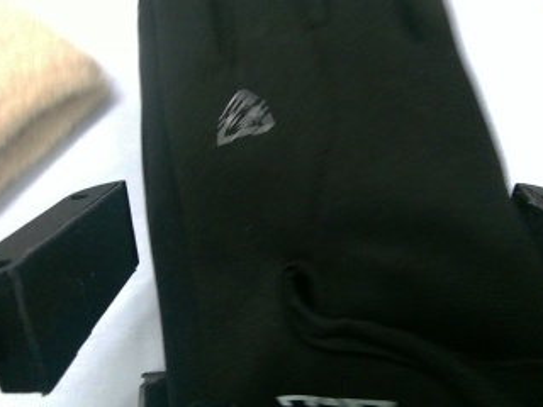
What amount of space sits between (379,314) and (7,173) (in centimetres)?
12.5

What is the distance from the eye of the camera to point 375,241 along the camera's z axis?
0.084 m

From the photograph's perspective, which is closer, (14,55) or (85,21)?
(14,55)

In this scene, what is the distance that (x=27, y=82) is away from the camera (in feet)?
0.405

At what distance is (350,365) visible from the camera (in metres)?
0.074

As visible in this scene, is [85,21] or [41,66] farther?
[85,21]

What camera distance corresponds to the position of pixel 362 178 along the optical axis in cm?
8.8

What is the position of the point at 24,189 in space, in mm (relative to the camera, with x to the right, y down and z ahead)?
(-86, -5, 134)

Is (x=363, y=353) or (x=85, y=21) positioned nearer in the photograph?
(x=363, y=353)

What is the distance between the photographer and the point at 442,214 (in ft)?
0.270

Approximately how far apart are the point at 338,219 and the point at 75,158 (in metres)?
0.102

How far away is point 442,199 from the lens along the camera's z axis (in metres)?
0.084

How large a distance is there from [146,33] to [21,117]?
5.1 cm

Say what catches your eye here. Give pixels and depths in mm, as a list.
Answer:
- beige cuff (0,128): 119 mm
- glove (316,170): 92 mm

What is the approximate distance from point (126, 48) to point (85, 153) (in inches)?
1.87

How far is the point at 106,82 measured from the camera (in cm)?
14.4

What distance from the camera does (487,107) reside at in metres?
0.142

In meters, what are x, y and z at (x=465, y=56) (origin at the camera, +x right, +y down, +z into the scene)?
(0.082, -0.062, 0.150)
